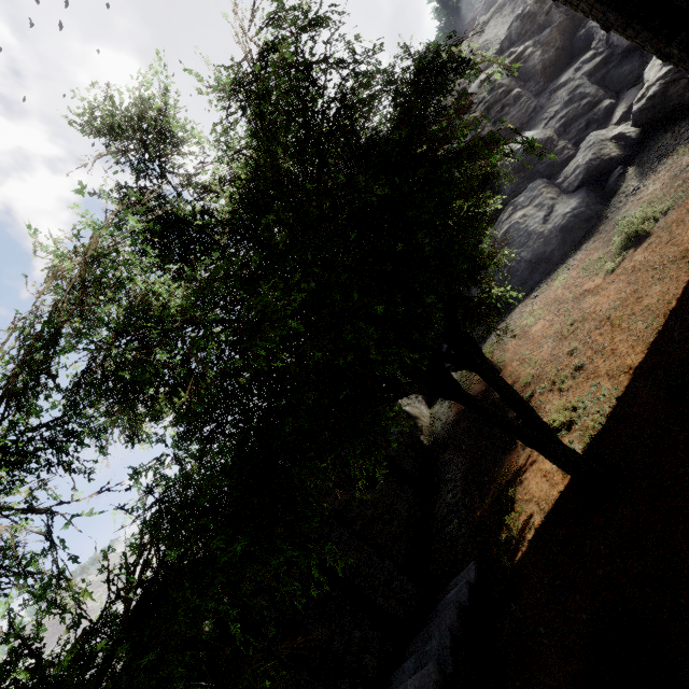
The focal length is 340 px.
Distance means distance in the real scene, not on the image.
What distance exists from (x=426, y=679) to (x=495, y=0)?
7529 centimetres

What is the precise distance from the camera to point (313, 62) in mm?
4855

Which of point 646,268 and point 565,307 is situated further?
point 565,307

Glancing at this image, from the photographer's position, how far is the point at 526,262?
1794 cm

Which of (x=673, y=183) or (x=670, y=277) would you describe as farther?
(x=673, y=183)

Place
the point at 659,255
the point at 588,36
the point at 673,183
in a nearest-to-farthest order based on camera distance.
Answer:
the point at 659,255 < the point at 673,183 < the point at 588,36

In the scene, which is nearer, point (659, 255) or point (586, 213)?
point (659, 255)

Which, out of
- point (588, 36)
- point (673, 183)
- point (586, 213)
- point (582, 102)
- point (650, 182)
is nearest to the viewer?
point (673, 183)

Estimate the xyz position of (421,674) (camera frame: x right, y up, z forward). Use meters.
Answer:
(1.46, -6.26, 6.54)

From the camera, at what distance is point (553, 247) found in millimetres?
16781

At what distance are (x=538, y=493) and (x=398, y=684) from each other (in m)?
5.27

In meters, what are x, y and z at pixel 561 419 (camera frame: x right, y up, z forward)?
(5.82, -2.01, 9.24)

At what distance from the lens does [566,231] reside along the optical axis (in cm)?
1630

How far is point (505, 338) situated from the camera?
1675cm

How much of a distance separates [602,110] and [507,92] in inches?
215

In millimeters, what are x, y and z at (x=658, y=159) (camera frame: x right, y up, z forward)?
(12234, 7197, 13430)

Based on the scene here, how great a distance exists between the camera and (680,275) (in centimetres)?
880

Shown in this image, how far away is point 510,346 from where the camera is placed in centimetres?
1576

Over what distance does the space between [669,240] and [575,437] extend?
22.1 ft

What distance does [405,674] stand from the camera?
739 cm

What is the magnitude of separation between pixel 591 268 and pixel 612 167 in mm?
6064

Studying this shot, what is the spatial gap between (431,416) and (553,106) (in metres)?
18.5

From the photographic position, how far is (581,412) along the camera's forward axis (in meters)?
8.95
